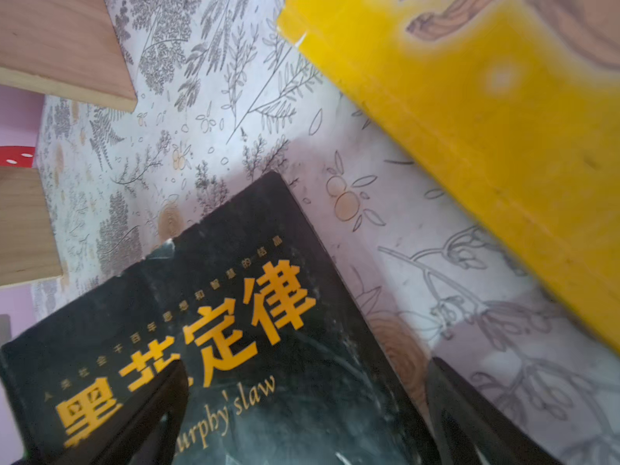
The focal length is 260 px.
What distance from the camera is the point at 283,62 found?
132 millimetres

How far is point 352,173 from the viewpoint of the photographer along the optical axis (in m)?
0.116

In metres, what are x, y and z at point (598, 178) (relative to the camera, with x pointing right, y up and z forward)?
(0.070, 0.012, 0.064)

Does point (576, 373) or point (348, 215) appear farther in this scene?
point (348, 215)

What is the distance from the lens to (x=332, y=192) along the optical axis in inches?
4.80

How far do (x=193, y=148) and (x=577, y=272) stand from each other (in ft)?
0.660

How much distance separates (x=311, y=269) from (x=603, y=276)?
85 mm

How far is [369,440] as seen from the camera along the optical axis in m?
0.097

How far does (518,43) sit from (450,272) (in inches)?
2.64

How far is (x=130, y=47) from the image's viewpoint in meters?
0.226

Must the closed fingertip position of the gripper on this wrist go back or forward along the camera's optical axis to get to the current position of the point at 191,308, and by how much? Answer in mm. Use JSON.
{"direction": "forward", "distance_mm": 19}

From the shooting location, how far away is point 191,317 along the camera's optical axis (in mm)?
114

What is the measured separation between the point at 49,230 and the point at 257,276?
1.818 feet

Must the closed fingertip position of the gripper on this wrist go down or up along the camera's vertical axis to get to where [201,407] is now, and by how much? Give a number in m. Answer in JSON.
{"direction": "down", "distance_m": 0.019}

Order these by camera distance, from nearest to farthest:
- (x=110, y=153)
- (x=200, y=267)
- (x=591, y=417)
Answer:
(x=591, y=417)
(x=200, y=267)
(x=110, y=153)

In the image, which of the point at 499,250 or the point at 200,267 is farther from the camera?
the point at 200,267

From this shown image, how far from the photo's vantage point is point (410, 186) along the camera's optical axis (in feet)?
0.335

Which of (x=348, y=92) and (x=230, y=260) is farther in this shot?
(x=230, y=260)

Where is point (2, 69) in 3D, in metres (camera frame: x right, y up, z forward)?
(-0.199, 0.098, 0.164)

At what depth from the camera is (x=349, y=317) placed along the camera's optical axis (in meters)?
0.106

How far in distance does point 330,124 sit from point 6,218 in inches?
23.12

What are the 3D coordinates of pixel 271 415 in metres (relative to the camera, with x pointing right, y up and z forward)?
(-0.015, -0.068, 0.105)

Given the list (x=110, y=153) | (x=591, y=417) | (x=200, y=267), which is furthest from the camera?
(x=110, y=153)

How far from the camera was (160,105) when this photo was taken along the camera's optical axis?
0.204 metres

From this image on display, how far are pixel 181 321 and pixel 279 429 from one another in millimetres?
58

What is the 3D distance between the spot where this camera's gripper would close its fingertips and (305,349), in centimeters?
1.1

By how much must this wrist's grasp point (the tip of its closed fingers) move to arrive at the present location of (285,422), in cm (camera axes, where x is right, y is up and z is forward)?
(-0.9, -2.1, 0.8)
